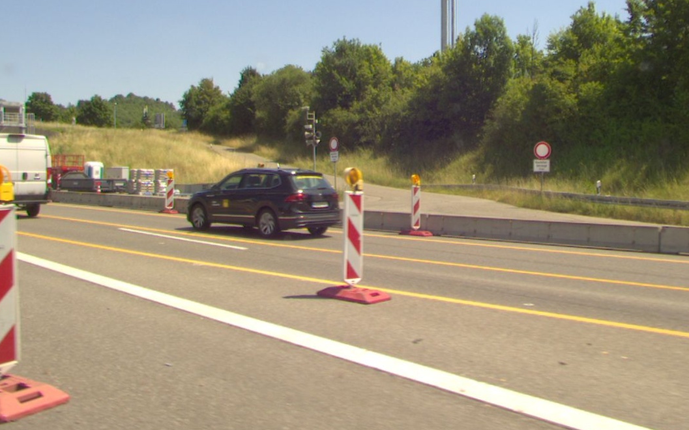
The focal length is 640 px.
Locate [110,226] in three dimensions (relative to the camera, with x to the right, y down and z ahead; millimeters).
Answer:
(-6405, 257, 18428)

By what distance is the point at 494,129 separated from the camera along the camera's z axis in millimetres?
45241

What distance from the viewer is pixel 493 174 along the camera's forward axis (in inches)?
1641

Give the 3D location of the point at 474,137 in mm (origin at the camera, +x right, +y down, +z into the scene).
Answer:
(10049, -5699, 48262)

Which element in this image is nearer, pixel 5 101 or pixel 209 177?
pixel 209 177

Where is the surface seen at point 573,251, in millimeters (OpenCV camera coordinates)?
(4890, 752, 13340)

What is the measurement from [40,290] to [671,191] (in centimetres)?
2425

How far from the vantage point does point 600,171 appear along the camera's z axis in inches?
1228

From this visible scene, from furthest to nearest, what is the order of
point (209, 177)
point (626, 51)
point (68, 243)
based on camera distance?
point (209, 177) > point (626, 51) > point (68, 243)

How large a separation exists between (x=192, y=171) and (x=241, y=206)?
39.6m

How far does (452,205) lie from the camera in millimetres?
31223

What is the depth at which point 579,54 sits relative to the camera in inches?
1532

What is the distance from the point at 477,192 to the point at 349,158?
21.4 metres

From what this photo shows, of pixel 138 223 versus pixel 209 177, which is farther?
pixel 209 177

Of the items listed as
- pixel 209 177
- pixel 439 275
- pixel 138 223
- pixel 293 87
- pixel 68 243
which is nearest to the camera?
pixel 439 275

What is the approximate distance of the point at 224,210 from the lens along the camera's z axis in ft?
54.7

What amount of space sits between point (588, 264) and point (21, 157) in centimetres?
1694

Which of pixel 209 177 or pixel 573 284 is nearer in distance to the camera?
pixel 573 284

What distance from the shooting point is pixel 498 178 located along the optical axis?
40245 millimetres

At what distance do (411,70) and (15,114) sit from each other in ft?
155

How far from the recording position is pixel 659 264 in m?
11.2

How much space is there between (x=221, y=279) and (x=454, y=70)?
44.4 metres

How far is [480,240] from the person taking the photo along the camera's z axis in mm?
15921
